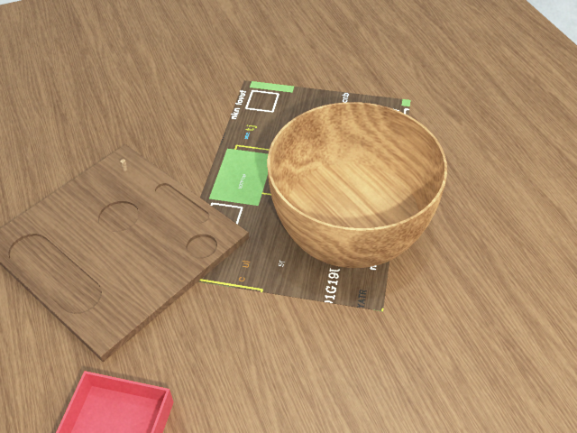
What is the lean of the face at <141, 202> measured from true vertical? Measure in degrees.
Approximately 89°

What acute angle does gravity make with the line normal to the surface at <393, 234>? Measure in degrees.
Approximately 88°

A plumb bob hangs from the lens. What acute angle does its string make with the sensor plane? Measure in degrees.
Approximately 50°

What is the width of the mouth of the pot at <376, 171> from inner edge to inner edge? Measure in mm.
Approximately 164 mm

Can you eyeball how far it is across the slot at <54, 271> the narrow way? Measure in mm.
Approximately 39 mm

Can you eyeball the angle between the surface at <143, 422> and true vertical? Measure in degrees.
Approximately 90°

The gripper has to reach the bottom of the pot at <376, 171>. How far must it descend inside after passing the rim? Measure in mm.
Approximately 73 mm

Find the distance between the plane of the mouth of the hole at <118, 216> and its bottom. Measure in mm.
Approximately 3 mm

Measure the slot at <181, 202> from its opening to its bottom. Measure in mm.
Approximately 3 mm

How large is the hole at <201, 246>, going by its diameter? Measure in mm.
Approximately 30 mm

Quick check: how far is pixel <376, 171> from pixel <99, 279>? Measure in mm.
Approximately 307 mm

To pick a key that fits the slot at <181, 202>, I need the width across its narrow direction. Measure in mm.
Approximately 18 mm

